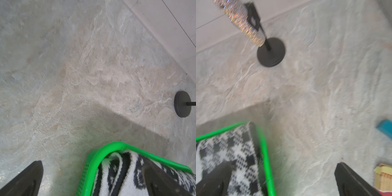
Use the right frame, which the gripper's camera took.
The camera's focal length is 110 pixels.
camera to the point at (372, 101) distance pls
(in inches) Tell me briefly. The point at (372, 101) has a depth from the camera of 12.6 inches.
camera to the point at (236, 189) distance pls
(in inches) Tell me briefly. The point at (236, 189) has a depth from the camera of 9.0 inches.
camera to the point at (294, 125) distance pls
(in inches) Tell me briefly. The point at (294, 125) has a depth from the camera of 13.3 inches.
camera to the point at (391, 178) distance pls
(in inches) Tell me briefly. The point at (391, 178) has a depth from the camera of 10.1 inches.
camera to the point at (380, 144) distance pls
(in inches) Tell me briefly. The point at (380, 144) has a depth from the camera of 11.5 inches.
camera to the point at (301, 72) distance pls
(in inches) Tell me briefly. The point at (301, 72) has a depth from the camera of 15.1 inches.
